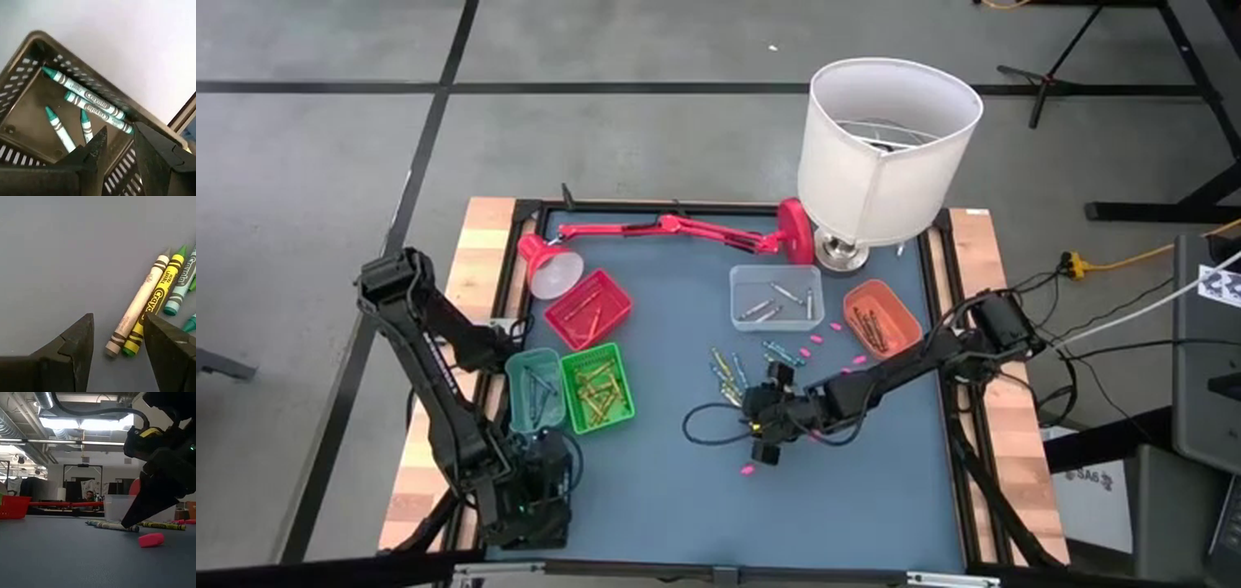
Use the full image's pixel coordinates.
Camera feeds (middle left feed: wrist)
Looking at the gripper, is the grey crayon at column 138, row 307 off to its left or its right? Right.
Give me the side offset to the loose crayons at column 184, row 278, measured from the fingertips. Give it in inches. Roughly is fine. 2 inches right.
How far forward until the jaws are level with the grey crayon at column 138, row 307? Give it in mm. About 9 millimetres.
